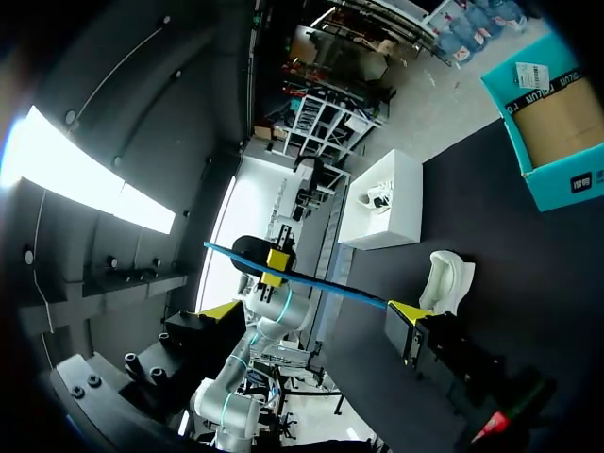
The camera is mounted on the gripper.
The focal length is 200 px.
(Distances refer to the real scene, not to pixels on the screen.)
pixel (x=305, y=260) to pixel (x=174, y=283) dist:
337 cm
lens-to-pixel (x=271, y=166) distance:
507 cm
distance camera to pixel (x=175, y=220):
364 cm
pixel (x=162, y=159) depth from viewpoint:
243 cm
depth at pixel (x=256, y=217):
484 cm
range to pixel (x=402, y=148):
219 cm
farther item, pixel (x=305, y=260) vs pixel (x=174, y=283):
Pixel (x=174, y=283)
